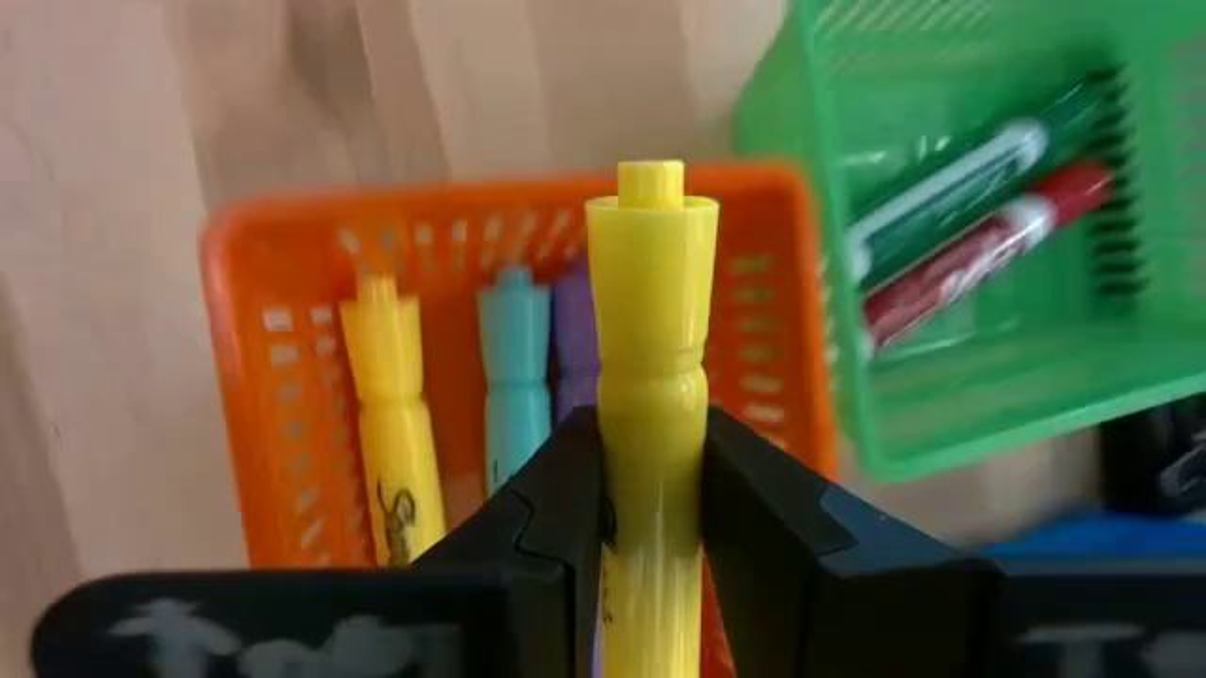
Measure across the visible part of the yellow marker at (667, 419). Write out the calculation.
Physical size ≈ 1.5 cm
Edge pixels: (600, 419), (705, 419)
Size in pixels = 705 - 600 = 105 px
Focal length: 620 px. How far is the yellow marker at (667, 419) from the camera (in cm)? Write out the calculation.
Depth = focal length * physical size / size in pixels = 620 * 1.5 / 105 = 8.9 cm
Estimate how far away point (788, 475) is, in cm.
7.9
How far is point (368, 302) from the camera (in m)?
0.141
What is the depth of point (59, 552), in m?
0.141
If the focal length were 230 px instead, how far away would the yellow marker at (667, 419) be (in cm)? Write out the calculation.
Depth = focal length * physical size / size in pixels = 230 * 1.5 / 105 = 3.3 cm
